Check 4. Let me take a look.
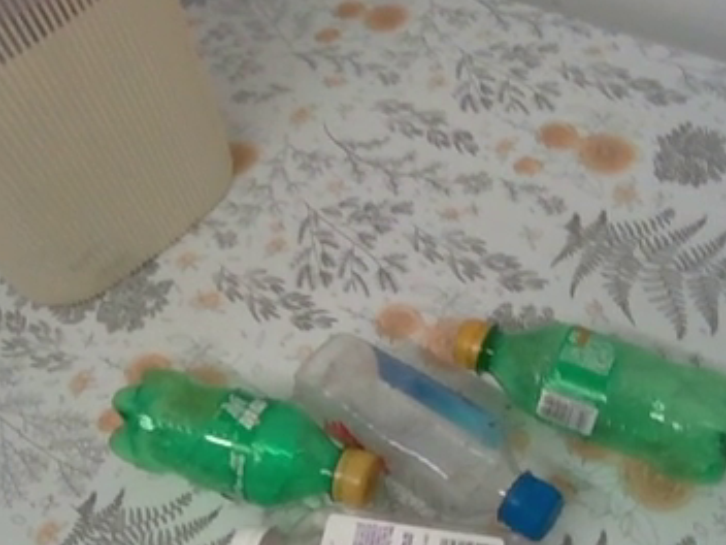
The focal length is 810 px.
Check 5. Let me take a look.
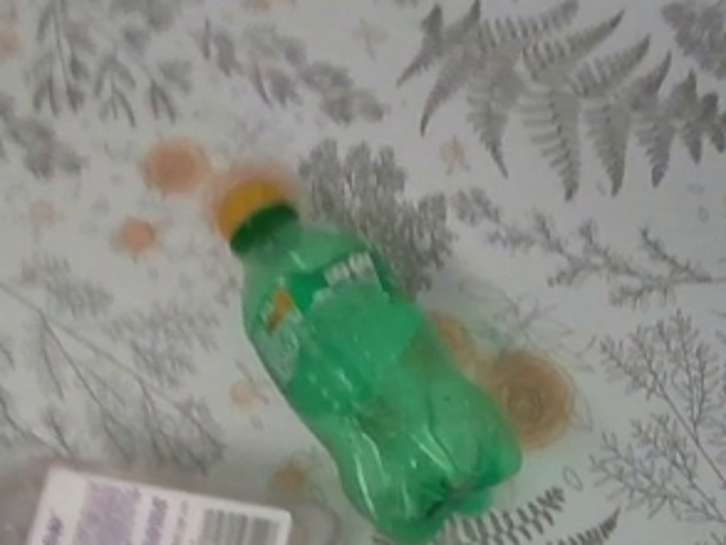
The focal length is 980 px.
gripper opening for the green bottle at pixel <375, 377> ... 5.9 cm
